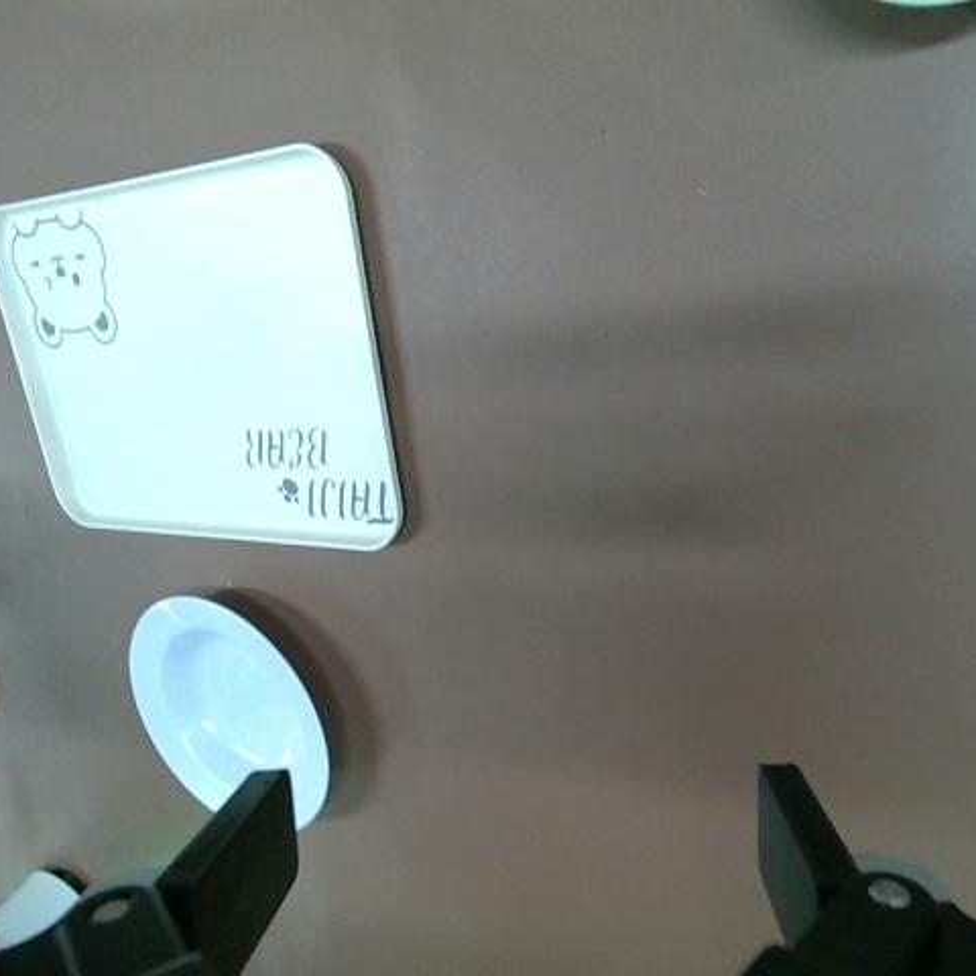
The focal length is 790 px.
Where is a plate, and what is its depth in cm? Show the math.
Pixel: (224, 710)
Endpoints: (148, 608), (308, 821)
Size in pixels = sqrt((308 - 148)^2 + (821 - 608)^2) = 266 px
True size: about 21.8 cm
Depth = focal length * true size / size in pixels = 790 * 21.8 / 266 = 64.7 cm
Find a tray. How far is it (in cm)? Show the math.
Pixel: (190, 314)
Endpoints: (158, 175), (234, 537)
Size in pixels = sqrt((234 - 158)^2 + (537 - 175)^2) = 370 px
True size: about 26.8 cm
Depth = focal length * true size / size in pixels = 790 * 26.8 / 370 = 57.2 cm
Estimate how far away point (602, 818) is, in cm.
54.8
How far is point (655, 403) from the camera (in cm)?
44.3
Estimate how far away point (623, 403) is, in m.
0.451
